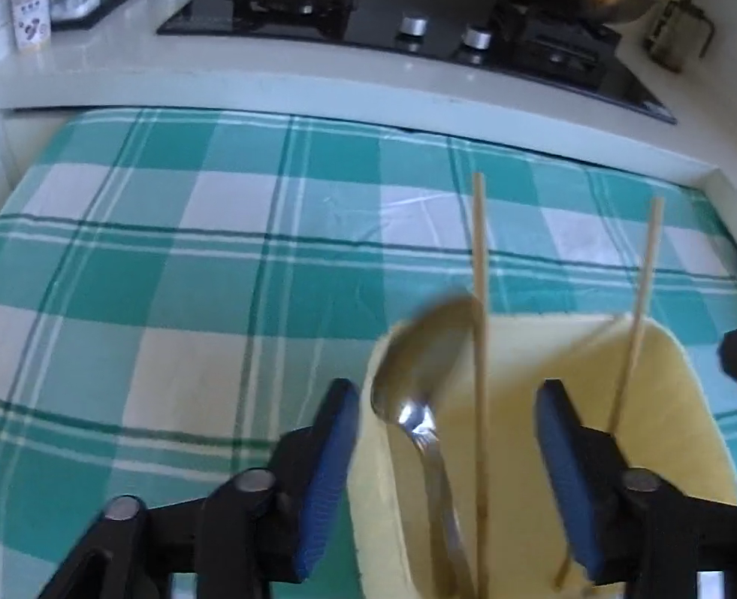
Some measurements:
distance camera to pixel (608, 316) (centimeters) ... 21
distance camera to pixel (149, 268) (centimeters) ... 34
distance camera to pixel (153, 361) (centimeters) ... 30
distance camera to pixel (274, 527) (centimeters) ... 7
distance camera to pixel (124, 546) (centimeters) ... 6
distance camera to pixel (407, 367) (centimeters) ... 19
